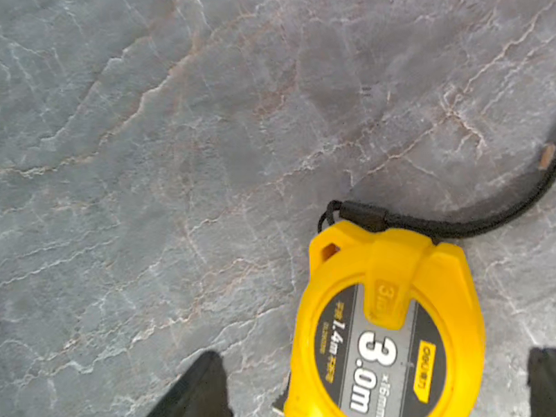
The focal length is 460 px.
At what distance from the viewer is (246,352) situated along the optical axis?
0.655 ft

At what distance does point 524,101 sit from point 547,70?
0.012 m

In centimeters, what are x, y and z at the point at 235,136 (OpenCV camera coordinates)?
(-1.5, -2.7, 18.8)

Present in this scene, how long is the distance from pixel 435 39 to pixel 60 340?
0.201 metres

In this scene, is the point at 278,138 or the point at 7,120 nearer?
the point at 278,138

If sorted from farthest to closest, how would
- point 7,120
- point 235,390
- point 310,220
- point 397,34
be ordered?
point 7,120 > point 235,390 > point 310,220 > point 397,34

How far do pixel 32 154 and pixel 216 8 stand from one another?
0.357ft

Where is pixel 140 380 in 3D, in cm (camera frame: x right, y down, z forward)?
(-5.4, 6.4, 22.4)

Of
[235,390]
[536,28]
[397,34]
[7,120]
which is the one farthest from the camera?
[7,120]

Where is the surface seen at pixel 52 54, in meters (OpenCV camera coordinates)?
(-0.098, -0.066, 0.222)

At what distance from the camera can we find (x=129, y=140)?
21.0cm

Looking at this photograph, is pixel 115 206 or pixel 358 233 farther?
pixel 115 206

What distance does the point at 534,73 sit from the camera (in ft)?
0.447

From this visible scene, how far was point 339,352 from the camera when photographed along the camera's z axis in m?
0.148

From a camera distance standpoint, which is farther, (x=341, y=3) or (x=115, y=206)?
(x=115, y=206)

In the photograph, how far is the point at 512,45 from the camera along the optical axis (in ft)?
0.452

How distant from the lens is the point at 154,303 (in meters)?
0.216

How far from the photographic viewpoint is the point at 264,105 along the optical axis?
18.1cm

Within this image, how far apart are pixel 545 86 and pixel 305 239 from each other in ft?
0.329

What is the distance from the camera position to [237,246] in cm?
19.5

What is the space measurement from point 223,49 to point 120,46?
4.9cm

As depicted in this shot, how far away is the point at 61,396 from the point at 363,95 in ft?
0.602

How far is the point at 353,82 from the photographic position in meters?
0.164
